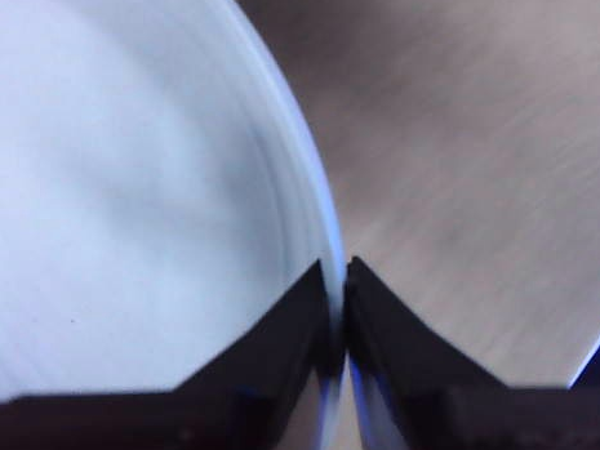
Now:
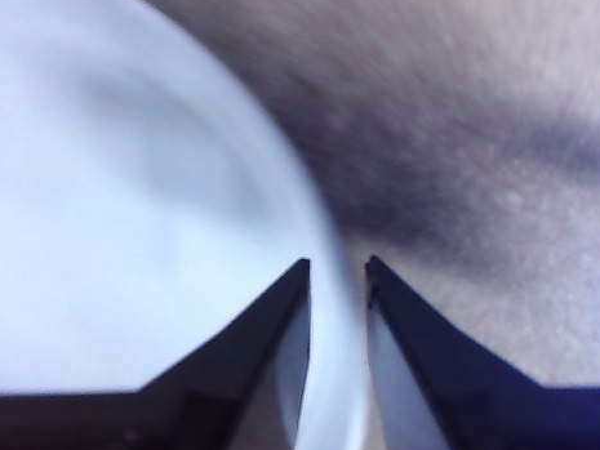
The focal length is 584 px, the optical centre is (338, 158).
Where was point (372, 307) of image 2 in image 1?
on the gripper
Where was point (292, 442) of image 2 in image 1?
on the gripper
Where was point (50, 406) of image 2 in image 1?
on the gripper
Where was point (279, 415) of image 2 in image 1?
on the gripper
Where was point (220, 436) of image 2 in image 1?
on the gripper
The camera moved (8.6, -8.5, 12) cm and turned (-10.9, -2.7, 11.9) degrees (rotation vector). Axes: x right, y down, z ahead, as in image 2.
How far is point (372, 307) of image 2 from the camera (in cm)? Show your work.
In image 1: it moves with the camera, so can't triangulate
Depth by eye ≈ 10.3 cm
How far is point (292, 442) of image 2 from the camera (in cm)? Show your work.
In image 1: it moves with the camera, so can't triangulate
Depth by eye ≈ 8.1 cm
